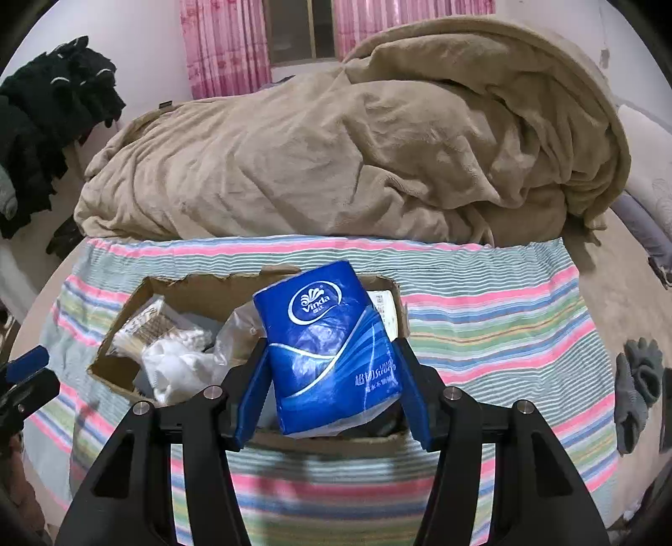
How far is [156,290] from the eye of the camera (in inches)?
9.07

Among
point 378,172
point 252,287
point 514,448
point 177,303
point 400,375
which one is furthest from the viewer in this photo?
point 378,172

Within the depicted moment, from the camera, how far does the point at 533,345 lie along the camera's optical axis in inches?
8.65

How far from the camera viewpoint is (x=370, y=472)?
146mm

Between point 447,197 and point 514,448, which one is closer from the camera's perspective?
point 514,448

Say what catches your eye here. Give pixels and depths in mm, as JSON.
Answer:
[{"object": "cardboard box", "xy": [177, 289], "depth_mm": 225}, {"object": "blue Vinda tissue pack", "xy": [332, 348], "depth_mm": 101}]

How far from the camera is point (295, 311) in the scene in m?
0.114

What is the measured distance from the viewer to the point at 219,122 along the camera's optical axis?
0.469m

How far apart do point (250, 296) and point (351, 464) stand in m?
0.161

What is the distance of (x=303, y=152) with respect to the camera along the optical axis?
288mm

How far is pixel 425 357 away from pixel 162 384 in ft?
0.689

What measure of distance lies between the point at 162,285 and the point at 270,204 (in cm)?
17.1

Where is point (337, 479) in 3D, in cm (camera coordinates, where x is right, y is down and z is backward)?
(0.4, 14.7, -14.5)

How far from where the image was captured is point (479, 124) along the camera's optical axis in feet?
0.785

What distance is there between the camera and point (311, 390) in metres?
0.092

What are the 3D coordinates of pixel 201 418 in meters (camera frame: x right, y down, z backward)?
(-0.040, 0.043, -0.063)

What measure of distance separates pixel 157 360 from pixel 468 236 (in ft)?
1.223

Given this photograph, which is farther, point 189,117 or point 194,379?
point 189,117
